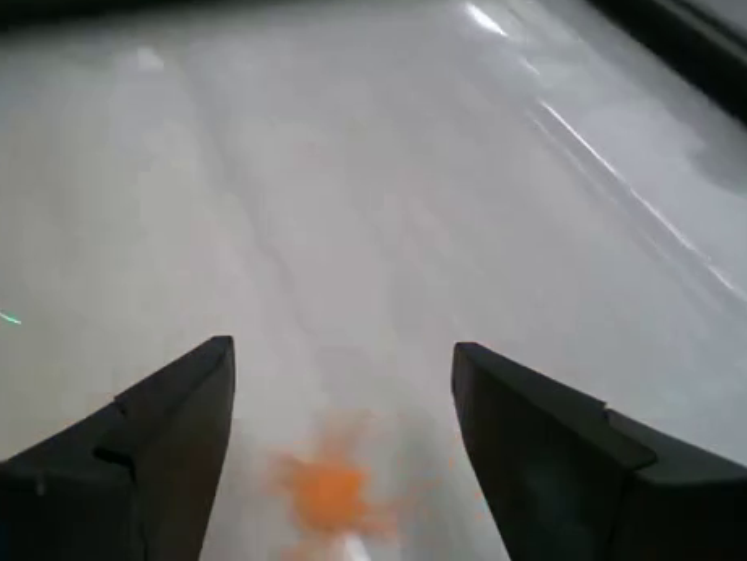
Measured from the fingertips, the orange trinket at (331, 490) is 3.3 centimetres away.
